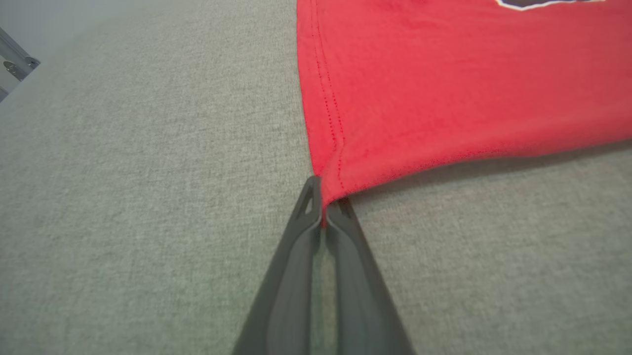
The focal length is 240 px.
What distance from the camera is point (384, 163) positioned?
0.10 metres

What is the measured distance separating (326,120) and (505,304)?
3.82 inches

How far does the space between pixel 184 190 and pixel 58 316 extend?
6.8 cm

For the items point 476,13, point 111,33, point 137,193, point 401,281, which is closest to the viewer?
point 401,281

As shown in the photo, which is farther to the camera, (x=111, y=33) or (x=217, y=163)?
(x=111, y=33)

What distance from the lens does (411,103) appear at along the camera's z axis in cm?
11.6

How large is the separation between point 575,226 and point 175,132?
18.0 centimetres

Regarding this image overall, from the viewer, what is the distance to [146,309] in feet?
0.28

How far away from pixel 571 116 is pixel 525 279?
0.07 m

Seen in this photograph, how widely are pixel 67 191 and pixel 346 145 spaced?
0.14 metres

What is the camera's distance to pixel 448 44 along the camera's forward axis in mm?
132

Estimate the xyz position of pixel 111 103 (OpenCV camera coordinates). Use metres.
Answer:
(-0.134, -0.044, 0.154)

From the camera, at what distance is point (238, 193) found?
0.10 metres

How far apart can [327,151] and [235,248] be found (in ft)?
0.18

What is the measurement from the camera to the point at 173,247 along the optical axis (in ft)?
0.32

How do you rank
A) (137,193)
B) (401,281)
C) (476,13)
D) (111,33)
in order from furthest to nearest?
(111,33) > (476,13) > (137,193) > (401,281)

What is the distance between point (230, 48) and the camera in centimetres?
16.8

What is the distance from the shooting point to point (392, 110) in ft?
0.38

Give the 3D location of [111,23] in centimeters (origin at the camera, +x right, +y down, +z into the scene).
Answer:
(-21.9, -15.6, 24.6)

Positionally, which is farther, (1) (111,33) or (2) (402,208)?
(1) (111,33)

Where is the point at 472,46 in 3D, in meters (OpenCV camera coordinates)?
(0.084, -0.067, 0.128)

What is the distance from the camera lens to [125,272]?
0.09 metres

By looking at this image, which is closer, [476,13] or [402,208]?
[402,208]
